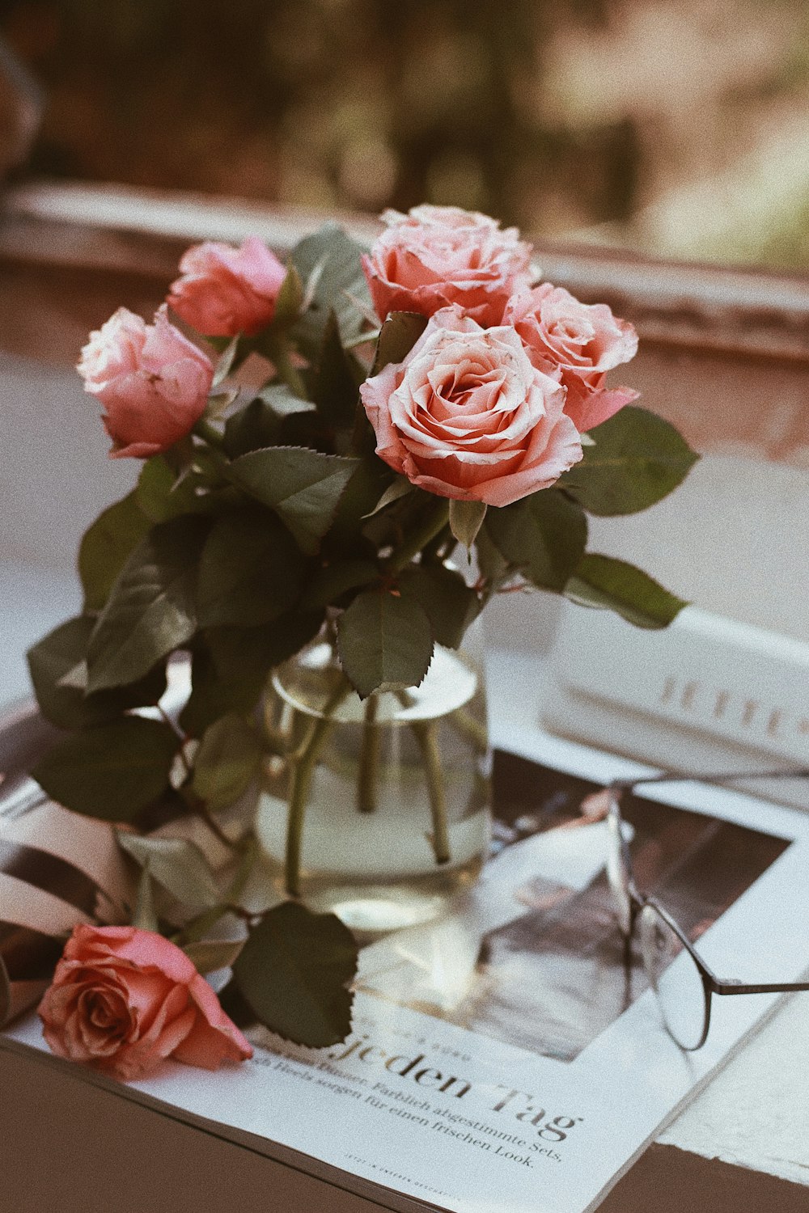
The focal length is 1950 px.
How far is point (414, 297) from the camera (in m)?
0.567
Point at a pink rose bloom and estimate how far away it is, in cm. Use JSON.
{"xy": [472, 414], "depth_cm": 53.4}
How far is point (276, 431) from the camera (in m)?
0.613
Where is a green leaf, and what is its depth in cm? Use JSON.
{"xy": [148, 606], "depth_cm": 60.8}
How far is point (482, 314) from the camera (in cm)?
56.9
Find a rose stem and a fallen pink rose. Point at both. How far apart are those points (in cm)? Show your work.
Rose stem: at (303, 788), depth: about 65.8 cm
Fallen pink rose: at (133, 1006), depth: about 58.3 cm
Gap in the image plane: about 7.4 cm
Depth gap = 65.8 - 58.3 = 7.5 cm
Straight-line distance = sqrt(gap in the image plane^2 + depth gap^2) = sqrt(7.4^2 + 7.5^2) = 10.5 cm
